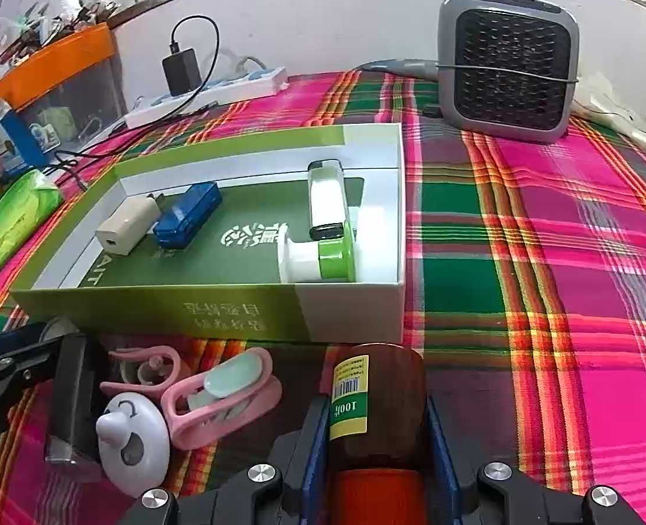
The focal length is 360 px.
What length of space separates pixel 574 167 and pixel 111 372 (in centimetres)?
34.0

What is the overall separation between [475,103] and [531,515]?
0.951 ft

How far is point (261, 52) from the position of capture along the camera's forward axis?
20.64 inches

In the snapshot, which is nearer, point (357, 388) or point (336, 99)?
point (357, 388)

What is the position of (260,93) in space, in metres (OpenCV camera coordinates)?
(-0.090, -0.229, 0.444)

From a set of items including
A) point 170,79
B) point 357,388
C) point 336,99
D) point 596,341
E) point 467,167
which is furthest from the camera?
point 170,79

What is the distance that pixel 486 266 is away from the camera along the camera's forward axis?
0.542 ft

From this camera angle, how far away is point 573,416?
0.103 m

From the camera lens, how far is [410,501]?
79mm

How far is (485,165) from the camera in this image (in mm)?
236

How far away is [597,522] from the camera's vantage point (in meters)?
0.042

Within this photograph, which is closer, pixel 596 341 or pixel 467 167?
pixel 596 341

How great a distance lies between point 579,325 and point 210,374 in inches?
6.20

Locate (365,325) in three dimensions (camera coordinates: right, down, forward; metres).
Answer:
(0.016, 0.024, 0.133)

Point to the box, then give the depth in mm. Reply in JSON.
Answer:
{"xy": [238, 313], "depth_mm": 140}

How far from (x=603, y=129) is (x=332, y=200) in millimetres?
350

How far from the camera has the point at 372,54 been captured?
1.610ft

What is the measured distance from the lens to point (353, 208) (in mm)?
212
